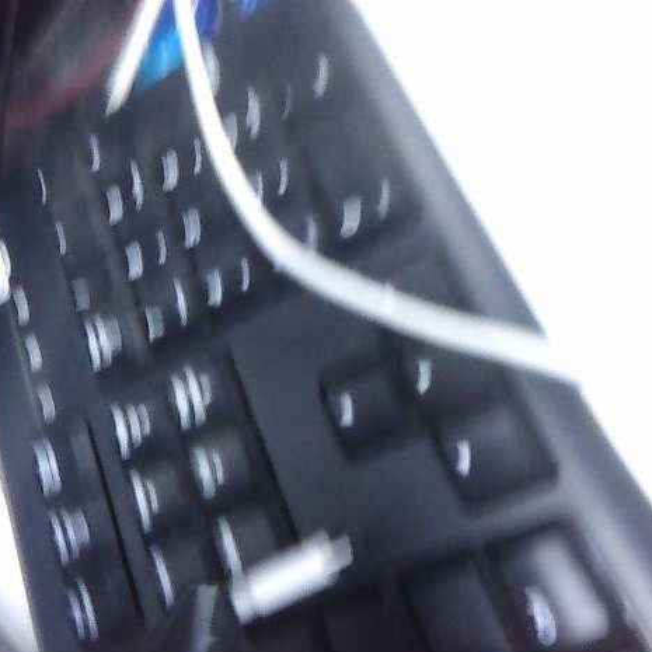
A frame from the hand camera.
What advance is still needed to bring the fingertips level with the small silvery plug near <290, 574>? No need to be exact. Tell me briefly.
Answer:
The small silvery plug near <290, 574> is 34 millimetres ahead.
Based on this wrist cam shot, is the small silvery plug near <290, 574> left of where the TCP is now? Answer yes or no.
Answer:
No.
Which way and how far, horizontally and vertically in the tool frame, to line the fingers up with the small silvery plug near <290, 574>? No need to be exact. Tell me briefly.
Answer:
You'd move 14 millimetres right and 35 millimetres down.
